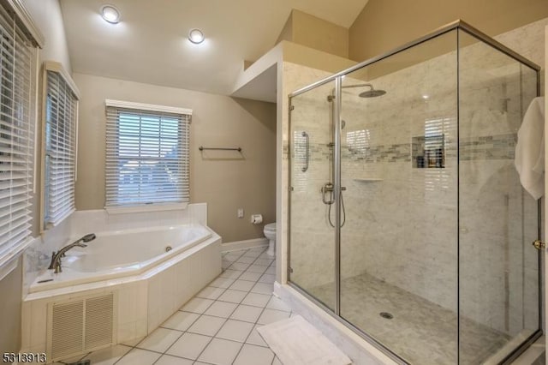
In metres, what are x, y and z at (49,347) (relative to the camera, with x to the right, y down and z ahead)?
(-1.35, 0.99, 1.55)

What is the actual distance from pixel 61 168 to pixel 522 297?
3640 mm

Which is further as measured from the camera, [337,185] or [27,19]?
[337,185]

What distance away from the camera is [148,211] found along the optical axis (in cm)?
313

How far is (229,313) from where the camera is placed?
210cm

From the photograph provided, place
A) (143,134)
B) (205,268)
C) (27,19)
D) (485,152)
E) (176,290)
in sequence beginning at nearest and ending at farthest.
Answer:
(27,19), (485,152), (176,290), (205,268), (143,134)

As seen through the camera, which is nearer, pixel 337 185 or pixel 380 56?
pixel 380 56

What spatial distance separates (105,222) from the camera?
2918 mm

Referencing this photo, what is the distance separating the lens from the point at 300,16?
2654 mm

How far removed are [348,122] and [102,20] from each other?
247 cm

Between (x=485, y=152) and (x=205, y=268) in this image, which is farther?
(x=205, y=268)

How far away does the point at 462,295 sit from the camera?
5.53 ft

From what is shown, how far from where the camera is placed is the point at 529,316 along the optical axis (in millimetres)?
1700

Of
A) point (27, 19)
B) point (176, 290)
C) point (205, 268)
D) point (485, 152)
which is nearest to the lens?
point (27, 19)

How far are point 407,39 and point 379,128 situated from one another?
83 cm

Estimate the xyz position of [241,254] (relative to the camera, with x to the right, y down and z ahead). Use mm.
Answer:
(-449, 985, 3523)

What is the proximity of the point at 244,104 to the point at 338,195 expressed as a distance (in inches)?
86.4

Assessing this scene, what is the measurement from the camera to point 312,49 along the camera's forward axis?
2.53 m

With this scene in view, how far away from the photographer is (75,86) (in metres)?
2.52

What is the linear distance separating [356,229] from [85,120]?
308 centimetres

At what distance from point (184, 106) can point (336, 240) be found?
2.51 metres

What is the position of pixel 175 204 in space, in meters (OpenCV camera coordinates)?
(-1.25, 0.28, 3.27)

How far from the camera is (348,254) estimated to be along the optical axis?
237 cm
